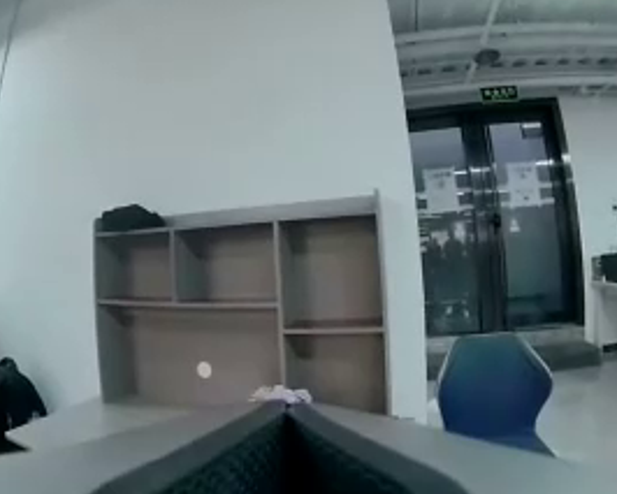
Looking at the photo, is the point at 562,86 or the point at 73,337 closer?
the point at 73,337

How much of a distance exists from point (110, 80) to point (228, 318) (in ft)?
3.38

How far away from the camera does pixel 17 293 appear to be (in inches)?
49.59

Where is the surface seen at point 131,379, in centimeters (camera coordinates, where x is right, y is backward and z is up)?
(-60.6, -108.2, -46.4)

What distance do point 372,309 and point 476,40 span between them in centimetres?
238.4

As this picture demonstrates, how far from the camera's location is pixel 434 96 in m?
3.27

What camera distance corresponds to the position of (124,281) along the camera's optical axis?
1.09 metres

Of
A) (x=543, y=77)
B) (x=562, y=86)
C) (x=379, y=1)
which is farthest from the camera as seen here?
(x=562, y=86)

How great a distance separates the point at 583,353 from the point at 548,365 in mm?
376

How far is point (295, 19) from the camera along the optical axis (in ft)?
3.22

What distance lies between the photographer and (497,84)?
2.65 m

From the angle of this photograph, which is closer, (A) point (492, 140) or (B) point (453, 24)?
(B) point (453, 24)

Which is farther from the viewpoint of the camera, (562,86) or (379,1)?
(562,86)

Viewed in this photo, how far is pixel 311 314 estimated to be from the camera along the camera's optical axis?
96.5cm

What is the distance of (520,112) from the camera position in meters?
3.27

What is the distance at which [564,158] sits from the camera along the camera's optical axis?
3106 millimetres

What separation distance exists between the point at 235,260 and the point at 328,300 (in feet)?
0.99

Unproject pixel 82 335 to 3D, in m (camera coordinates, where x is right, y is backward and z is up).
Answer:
(-0.847, -1.149, -0.343)

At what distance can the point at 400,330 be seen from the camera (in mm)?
901

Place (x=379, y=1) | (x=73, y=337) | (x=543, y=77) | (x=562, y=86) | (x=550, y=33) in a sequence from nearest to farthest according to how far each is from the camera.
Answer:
(x=379, y=1)
(x=73, y=337)
(x=550, y=33)
(x=543, y=77)
(x=562, y=86)

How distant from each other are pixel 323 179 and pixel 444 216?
9.321ft

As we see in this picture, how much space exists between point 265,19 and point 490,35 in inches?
82.71

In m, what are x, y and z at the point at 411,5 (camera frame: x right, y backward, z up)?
(0.733, -2.048, 1.654)
